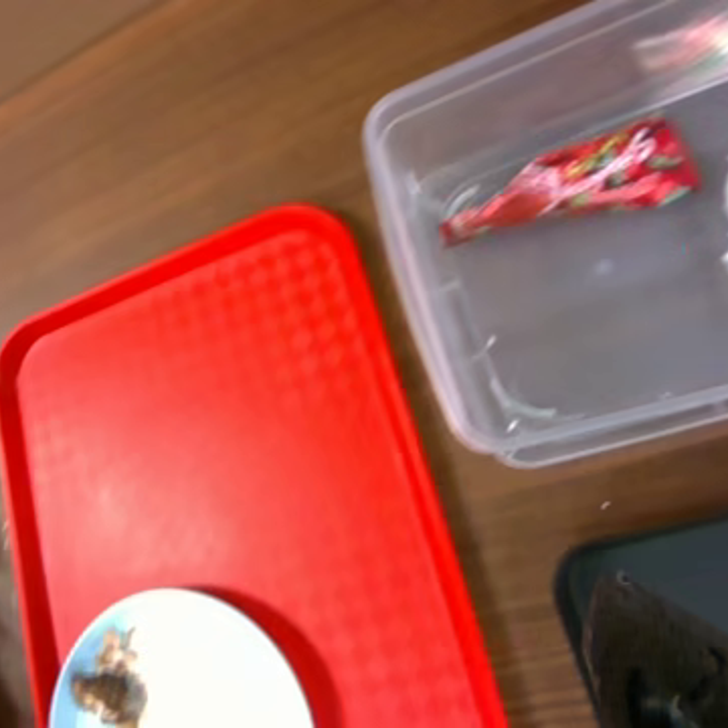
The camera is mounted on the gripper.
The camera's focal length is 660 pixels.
(1) Quick one: fingertip distance to the red serving tray at column 217, row 474?
Solution: Looks like 34.7 centimeters.
(2) Teleop check: in the wrist view, should I jog up or down to line up with the red-and-white crinkly snack wrapper at column 625, row 170, and how far?
Solution: About 1.7 centimeters up.
(3) How far ahead along the tool axis is the red-and-white crinkly snack wrapper at column 625, row 170 from the TCP?
Solution: It's 30.7 centimeters.
(4) Compared with the jaws, is the red-and-white crinkly snack wrapper at column 625, row 170 on the left or the right?
Solution: For the red-and-white crinkly snack wrapper at column 625, row 170, it's right.
